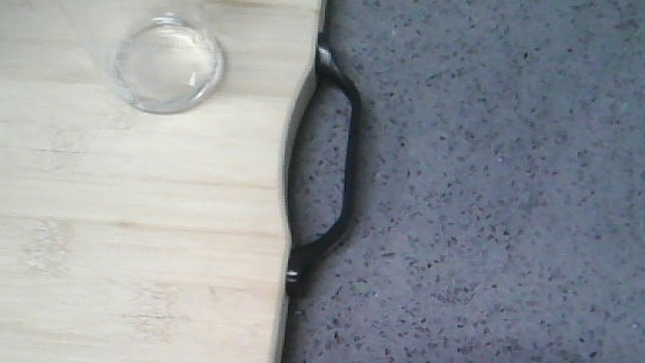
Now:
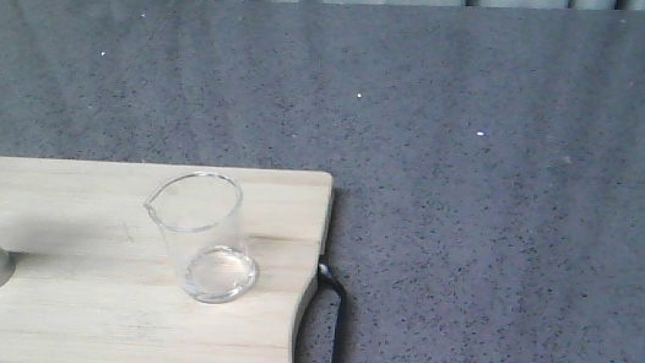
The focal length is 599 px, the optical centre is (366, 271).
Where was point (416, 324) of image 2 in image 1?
[461, 144]
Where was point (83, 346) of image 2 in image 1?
out of view
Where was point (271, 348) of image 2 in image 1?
[254, 189]
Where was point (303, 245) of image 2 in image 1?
[292, 17]
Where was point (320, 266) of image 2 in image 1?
[320, 52]
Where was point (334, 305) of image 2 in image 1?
[341, 114]
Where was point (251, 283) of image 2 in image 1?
[217, 82]
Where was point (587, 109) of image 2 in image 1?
out of view
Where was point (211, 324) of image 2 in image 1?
[162, 148]
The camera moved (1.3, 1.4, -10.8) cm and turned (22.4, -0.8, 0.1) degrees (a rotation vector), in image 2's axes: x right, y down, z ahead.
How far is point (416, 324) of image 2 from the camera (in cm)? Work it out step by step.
In image 1: (461, 144)
Lens distortion: small
Without the rotation = (461, 144) rotated by (-22.4, 0.8, -0.1) degrees = (469, 381)
Shift in y = 381 − 324 = 57 px
Pixels from centre = 381 − 271 = 110 px
Depth = (focal length × move down − pixels from centre × move ahead) / shift = (599 × 1.4 − 110 × (-10.8)) / 57 = (838.6 − (-1188)) / 57 = 2026.6 / 57 = 35.6 cm
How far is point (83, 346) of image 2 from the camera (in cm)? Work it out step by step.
In image 1: out of view, so can't triangulate
Estimated depth ≈ 32.7 cm
